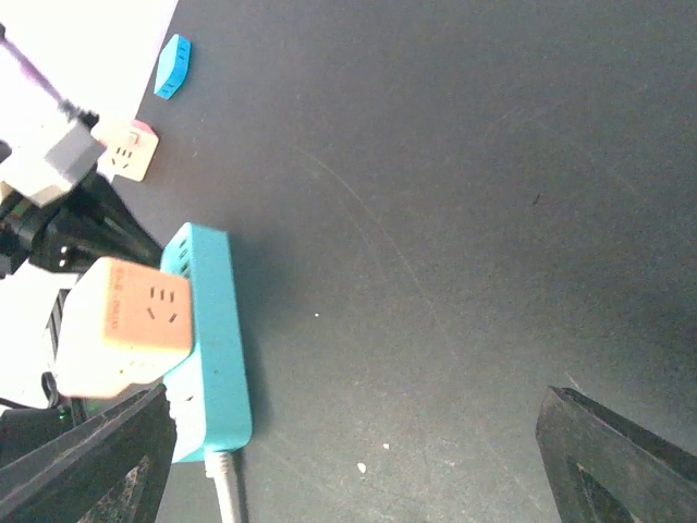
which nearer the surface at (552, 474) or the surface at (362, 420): The surface at (552, 474)
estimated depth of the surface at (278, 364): 0.247m
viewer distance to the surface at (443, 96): 0.202m
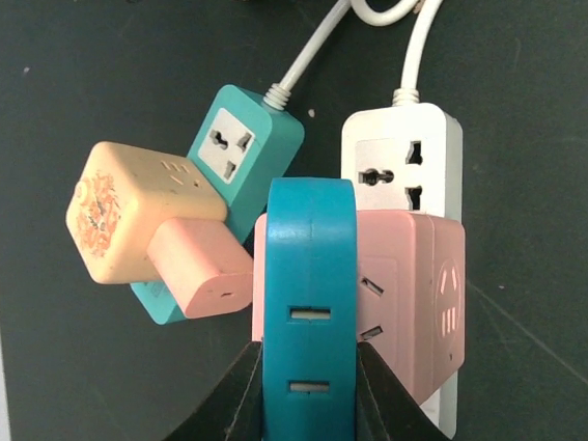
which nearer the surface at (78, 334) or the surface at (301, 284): The surface at (301, 284)
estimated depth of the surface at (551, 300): 0.168m
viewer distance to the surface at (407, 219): 0.114m
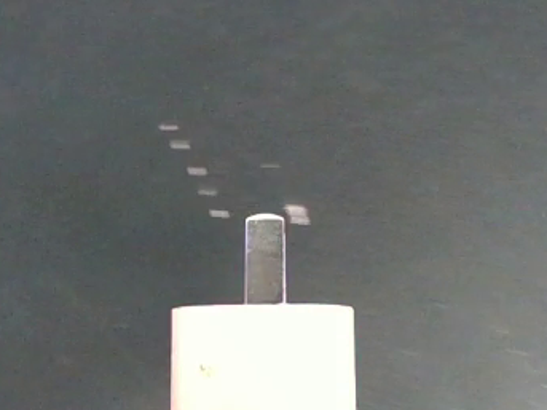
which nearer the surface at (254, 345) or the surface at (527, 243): The surface at (254, 345)
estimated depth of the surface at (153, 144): 0.173m
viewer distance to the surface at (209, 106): 0.172m
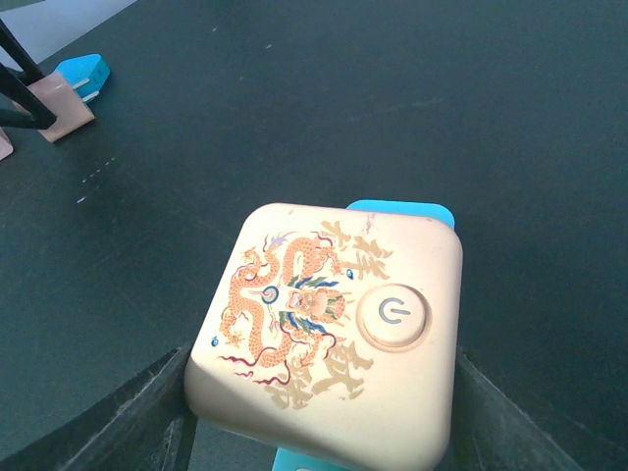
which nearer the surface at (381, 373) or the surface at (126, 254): The surface at (381, 373)
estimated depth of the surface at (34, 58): 0.476m
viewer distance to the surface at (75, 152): 0.313m
